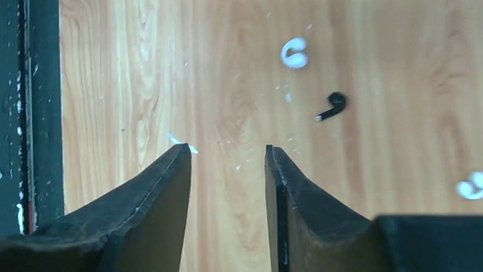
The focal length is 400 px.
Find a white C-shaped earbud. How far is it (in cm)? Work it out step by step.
Location: (295, 61)
Endpoints: (294, 39), (294, 68)
Size in the image = 68 - 39 = 29 px
Actual size ≈ 2.8 cm
Depth = focal length · actual size / size in the image = 400 · 2.8 / 29 = 38.6 cm
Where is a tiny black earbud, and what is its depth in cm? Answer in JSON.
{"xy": [338, 101], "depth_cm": 36.0}
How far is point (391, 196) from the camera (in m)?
0.36
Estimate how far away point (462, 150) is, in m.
0.36
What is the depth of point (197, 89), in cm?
36.7
